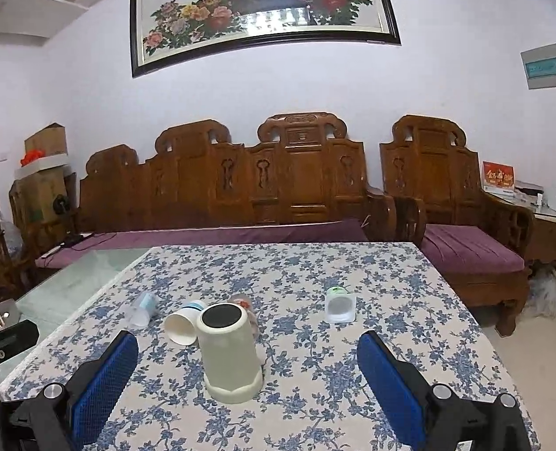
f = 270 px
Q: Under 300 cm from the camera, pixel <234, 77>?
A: yep
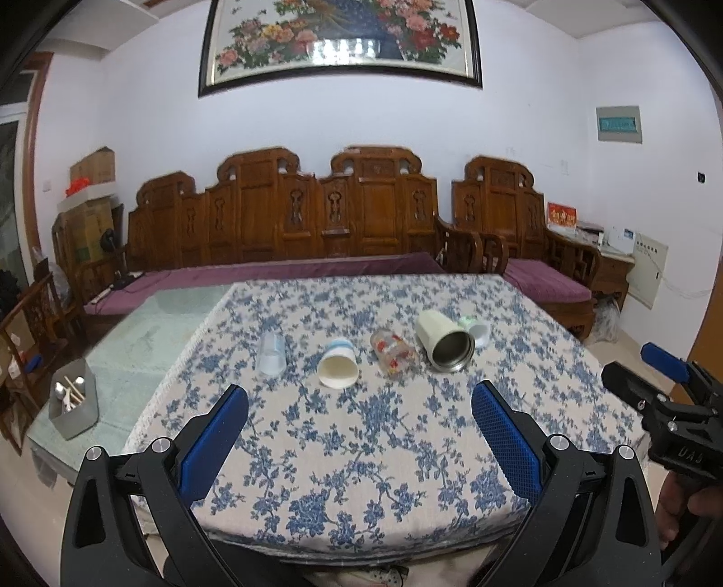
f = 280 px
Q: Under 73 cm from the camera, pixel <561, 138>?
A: nope
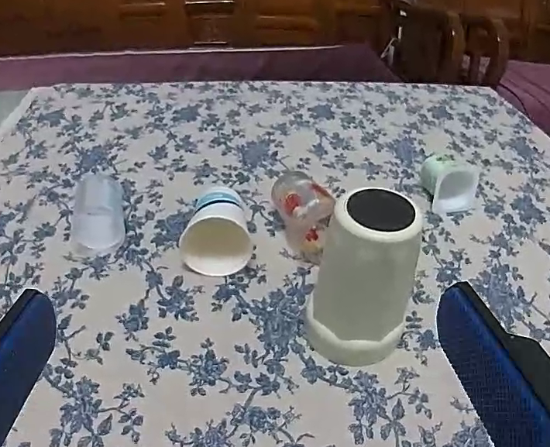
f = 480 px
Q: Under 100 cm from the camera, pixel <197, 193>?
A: yep
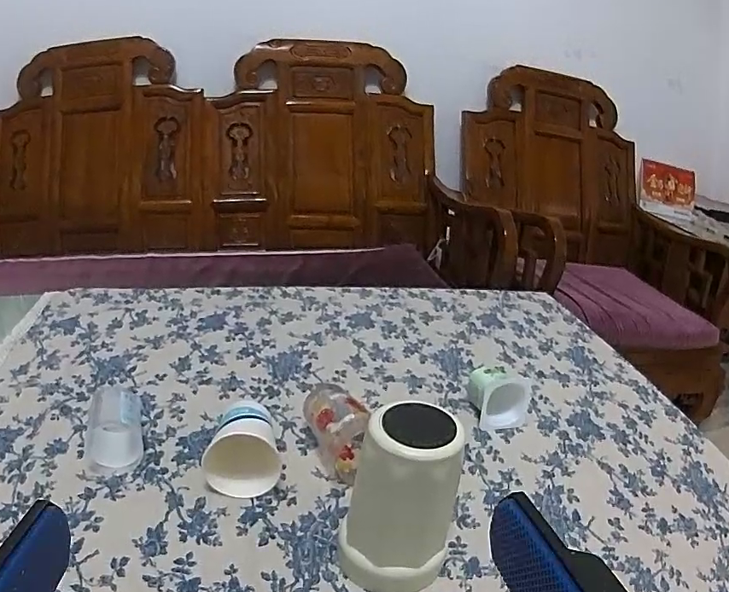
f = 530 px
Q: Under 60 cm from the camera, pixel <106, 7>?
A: nope
